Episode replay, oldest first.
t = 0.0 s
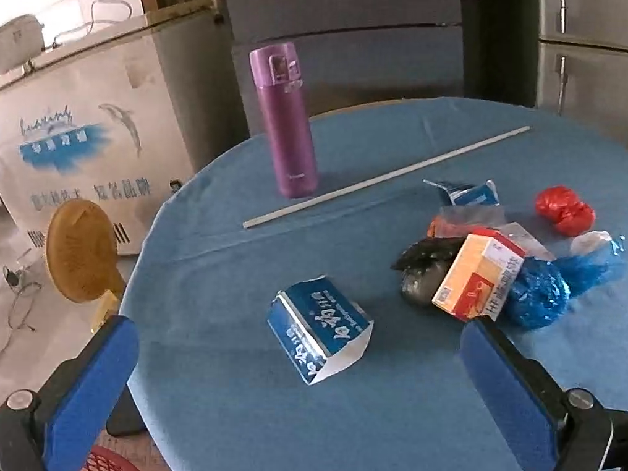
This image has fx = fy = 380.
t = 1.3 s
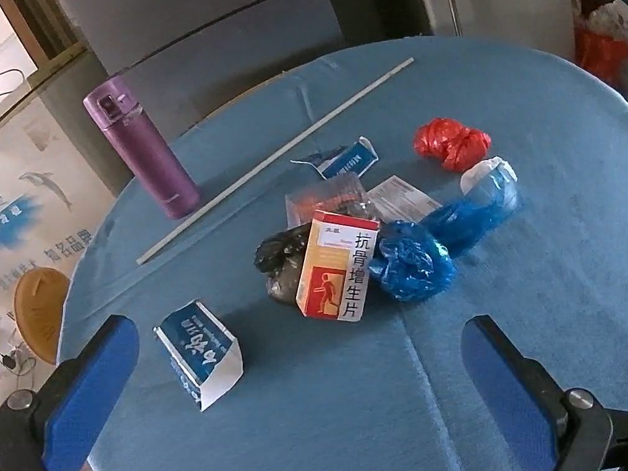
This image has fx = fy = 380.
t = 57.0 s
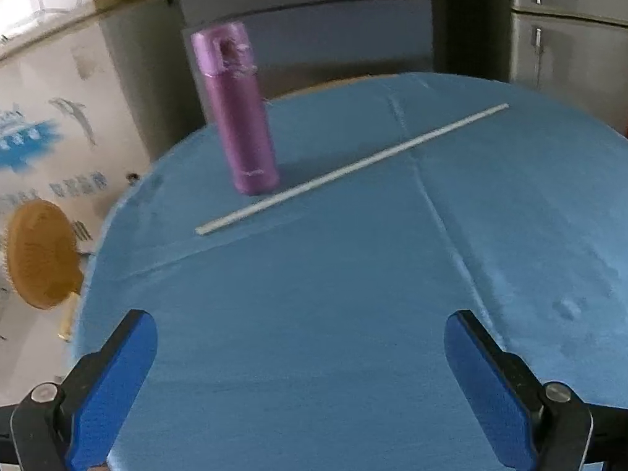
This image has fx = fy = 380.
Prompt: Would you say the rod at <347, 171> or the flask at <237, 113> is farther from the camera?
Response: The rod is deeper.

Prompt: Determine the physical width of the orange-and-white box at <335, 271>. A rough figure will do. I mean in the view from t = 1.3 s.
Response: The orange-and-white box at <335, 271>: about 2 inches.

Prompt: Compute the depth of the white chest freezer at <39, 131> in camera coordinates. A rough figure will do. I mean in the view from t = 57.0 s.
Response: Roughly 39 inches from the viewpoint.

